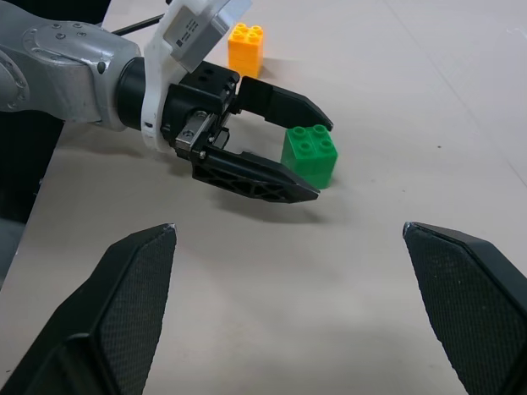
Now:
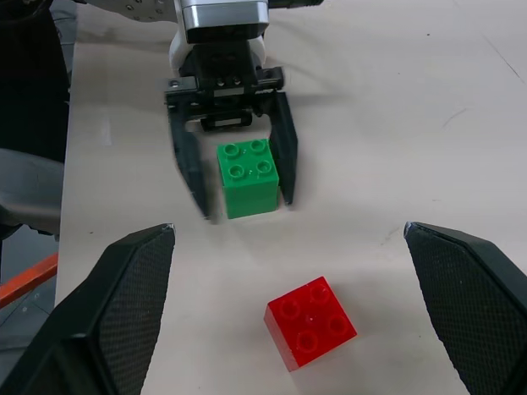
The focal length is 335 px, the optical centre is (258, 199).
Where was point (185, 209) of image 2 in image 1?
hidden
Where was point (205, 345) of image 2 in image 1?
out of view
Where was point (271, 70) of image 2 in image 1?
moved
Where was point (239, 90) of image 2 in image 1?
moved
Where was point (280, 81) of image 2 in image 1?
moved
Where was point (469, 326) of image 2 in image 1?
on the gripper
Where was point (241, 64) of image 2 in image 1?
moved
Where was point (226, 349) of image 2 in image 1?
out of view
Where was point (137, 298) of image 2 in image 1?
on the gripper
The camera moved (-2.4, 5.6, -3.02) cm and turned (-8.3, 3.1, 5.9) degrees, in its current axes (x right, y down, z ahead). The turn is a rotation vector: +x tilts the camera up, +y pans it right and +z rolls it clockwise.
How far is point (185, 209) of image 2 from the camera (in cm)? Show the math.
Same point in image 1: hidden, so can't triangulate
Depth by eye ≈ 21.2 cm
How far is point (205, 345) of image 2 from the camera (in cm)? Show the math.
Same point in image 1: out of view, so can't triangulate
Depth by eye ≈ 17.1 cm
